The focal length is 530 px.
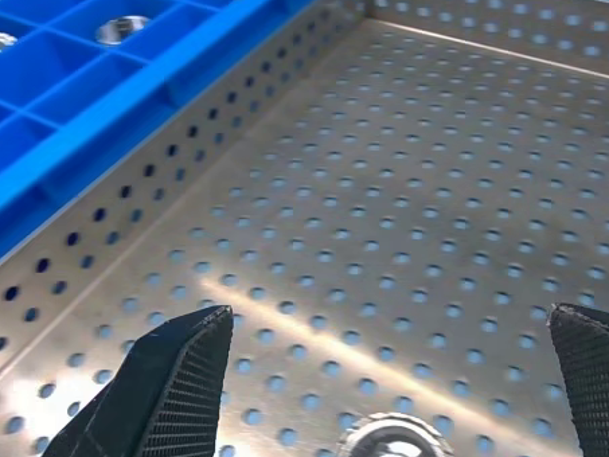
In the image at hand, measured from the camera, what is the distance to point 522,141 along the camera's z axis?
0.305 metres

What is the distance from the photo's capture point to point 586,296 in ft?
0.763

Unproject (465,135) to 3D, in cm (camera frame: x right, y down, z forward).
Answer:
(9.5, -5.5, 31.3)

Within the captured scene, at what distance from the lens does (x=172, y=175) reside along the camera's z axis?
0.283 metres

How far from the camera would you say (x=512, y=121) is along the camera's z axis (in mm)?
318

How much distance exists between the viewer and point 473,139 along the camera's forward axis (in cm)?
31.3

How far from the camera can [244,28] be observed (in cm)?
30.9

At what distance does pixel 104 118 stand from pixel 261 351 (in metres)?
0.125

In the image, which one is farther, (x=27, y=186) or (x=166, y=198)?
(x=166, y=198)

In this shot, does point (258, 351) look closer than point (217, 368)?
No

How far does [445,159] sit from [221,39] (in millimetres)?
139

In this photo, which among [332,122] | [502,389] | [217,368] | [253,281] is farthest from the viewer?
[332,122]

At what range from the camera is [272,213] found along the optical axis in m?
0.284

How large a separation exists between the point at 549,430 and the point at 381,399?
2.56 inches

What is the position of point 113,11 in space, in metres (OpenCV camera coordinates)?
(-0.131, -0.149, 0.378)

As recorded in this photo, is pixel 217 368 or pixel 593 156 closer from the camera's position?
pixel 217 368

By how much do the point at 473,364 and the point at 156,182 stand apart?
0.176 m

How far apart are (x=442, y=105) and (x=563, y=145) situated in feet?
0.250

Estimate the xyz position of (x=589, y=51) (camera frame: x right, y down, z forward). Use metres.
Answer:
(0.181, -0.112, 0.334)

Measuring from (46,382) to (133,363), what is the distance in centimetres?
18.3

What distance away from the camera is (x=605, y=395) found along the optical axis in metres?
0.079

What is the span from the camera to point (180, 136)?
0.913ft

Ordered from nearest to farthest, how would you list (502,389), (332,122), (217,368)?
1. (217,368)
2. (502,389)
3. (332,122)
